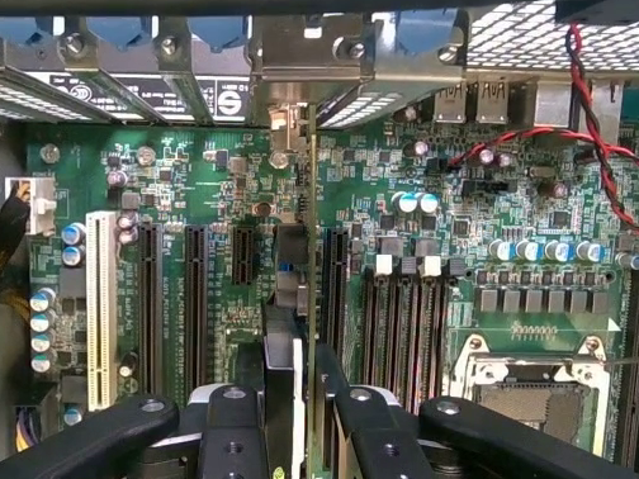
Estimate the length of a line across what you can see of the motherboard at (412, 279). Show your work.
Actual size ≈ 27.7 cm
Endpoints: (31, 259), (635, 292)
Size in the image = sqrt((635 - 31)^2 + (292 - 259)^2) = 605 px
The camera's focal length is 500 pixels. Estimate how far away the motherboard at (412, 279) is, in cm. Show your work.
Distance = focal length * actual size / size in the image = 500 * 27.7 / 605 = 22.9 cm
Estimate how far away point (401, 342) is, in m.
0.227
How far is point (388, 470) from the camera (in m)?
0.078
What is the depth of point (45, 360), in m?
0.221
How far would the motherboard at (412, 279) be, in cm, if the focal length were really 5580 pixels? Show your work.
Distance = focal length * actual size / size in the image = 5580 * 27.7 / 605 = 255.5 cm
